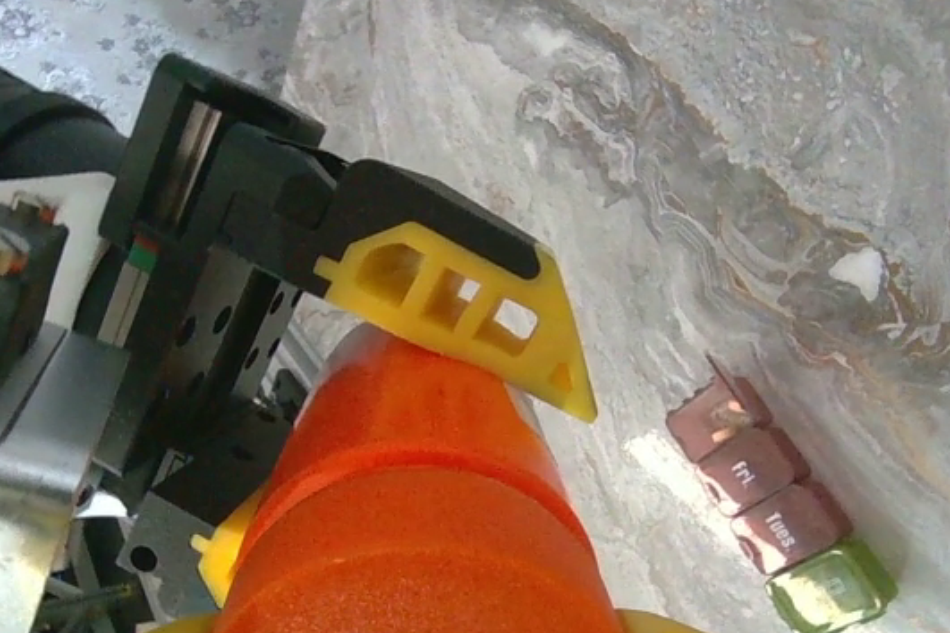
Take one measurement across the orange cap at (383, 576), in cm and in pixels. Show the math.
Actual size: about 4.0 cm
Endpoints: (237, 576), (598, 576)
Apparent size = 598 - 237 = 361 px
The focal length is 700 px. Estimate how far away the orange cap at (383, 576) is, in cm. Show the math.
Depth = focal length * actual size / apparent size = 700 * 4.0 / 361 = 7.8 cm
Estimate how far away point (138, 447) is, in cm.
13.8
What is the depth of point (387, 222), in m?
0.120
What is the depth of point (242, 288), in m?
0.147
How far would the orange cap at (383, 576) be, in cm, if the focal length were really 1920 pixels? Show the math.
Depth = focal length * actual size / apparent size = 1920 * 4.0 / 361 = 21.3 cm
